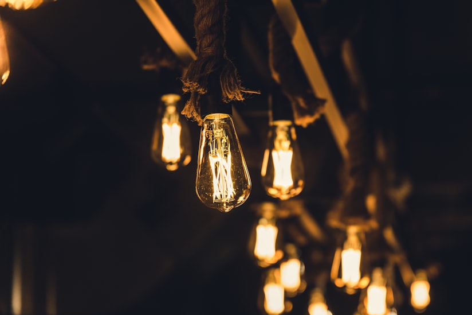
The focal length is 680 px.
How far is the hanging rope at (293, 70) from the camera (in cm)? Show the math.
Edge pixels: (268, 24), (319, 116)
Actual span ≈ 30.5 cm
Span in pixels = sqrt((319 - 268)^2 + (116 - 24)^2) = 105 px
Distance = focal length * actual span / span in pixels = 680 * 30.5 / 105 = 197.5 cm
